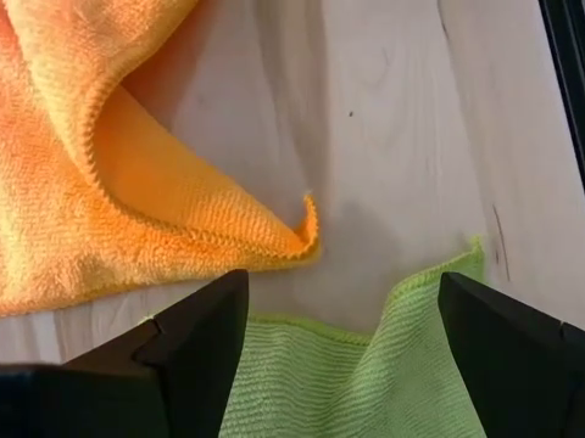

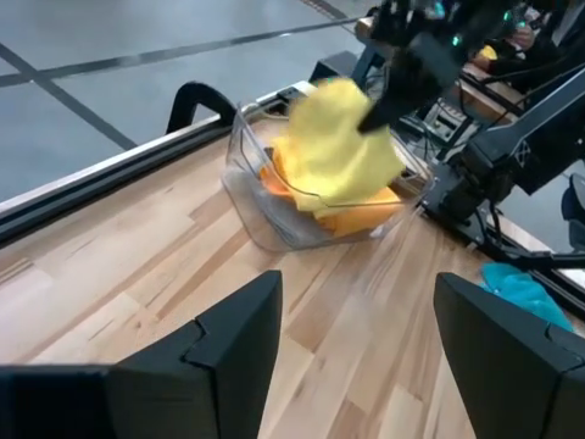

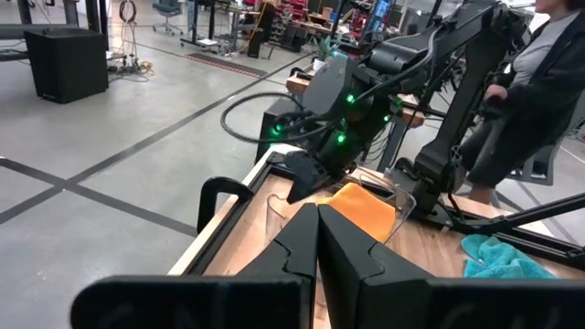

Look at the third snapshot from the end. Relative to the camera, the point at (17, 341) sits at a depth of 0.15 meters.
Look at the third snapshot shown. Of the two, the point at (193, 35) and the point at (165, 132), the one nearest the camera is the point at (165, 132).
